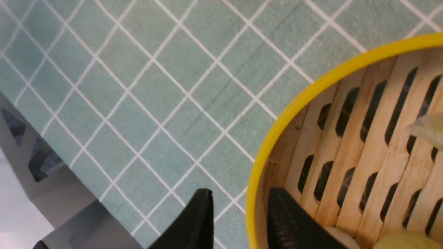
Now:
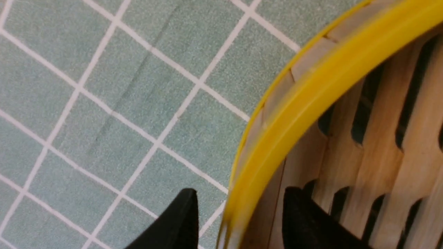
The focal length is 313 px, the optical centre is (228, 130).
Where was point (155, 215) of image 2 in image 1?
[214, 180]
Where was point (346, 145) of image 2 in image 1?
[332, 136]
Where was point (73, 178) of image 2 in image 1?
[170, 148]
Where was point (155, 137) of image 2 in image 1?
[224, 128]
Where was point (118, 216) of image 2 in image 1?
[191, 177]
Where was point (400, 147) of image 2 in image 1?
[363, 140]
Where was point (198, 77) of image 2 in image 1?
[255, 95]
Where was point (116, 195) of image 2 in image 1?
[193, 162]
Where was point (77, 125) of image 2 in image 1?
[181, 116]
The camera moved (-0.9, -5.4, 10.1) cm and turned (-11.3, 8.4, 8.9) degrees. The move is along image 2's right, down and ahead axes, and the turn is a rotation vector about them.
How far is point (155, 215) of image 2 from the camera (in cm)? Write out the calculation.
Same point in image 1: (214, 180)
Lens distortion: small
Without the rotation = (214, 180) rotated by (11.3, -8.4, -8.9) degrees = (171, 123)
Disparity in y = 123 − 215 = -92 px
Pixels from centre = 123 − 130 = -7 px
Depth = (focal length × move down − pixels from centre × move ahead) ÷ disparity = (313 × (-5.4) − (-7) × 10.1) ÷ (-92) = (-1690.2 − (-70.7)) ÷ (-92) = -1619.5 ÷ (-92) = 17.6 cm
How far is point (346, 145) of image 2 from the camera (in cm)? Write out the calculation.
Same point in image 1: (332, 136)
Lens distortion: small
Without the rotation = (332, 136) rotated by (11.3, -8.4, -8.9) degrees = (280, 62)
Disparity in y = 62 − 145 = -83 px
Pixels from centre = 62 − 130 = -68 px
Depth = (focal length × move down − pixels from centre × move ahead) ÷ disparity = (313 × (-5.4) − (-68) × 10.1) ÷ (-83) = (-1690.2 − (-686.8)) ÷ (-83) = -1003.4 ÷ (-83) = 12.1 cm
